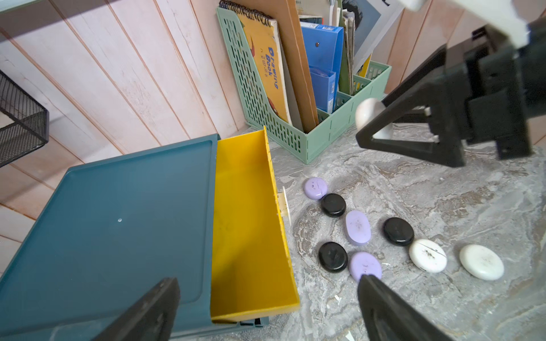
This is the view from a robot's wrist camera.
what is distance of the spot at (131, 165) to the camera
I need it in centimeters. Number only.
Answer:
23.3
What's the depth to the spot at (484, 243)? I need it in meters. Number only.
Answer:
0.321
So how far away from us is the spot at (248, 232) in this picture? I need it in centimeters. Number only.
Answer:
20.5
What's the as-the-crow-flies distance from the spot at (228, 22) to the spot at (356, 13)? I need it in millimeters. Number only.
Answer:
283
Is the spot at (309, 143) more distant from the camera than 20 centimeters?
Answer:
Yes
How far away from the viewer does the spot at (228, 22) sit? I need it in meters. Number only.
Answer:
0.391
